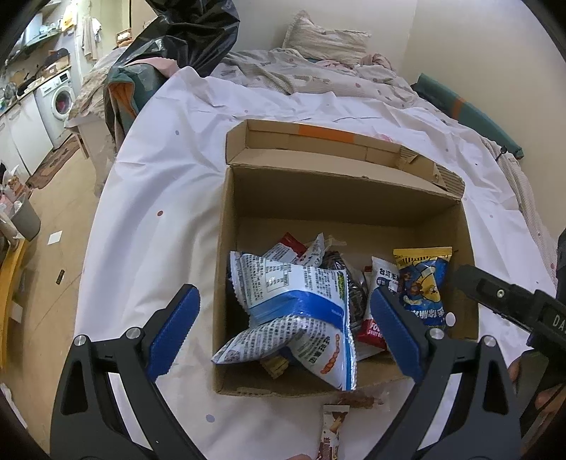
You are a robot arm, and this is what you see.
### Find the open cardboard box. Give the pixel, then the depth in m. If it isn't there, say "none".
(x=339, y=216), 0.264 meters

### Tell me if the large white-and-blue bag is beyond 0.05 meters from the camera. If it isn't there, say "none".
Yes.

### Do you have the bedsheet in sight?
Yes.

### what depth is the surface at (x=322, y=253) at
0.239 meters.

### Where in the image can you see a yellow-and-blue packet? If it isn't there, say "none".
(x=424, y=283)

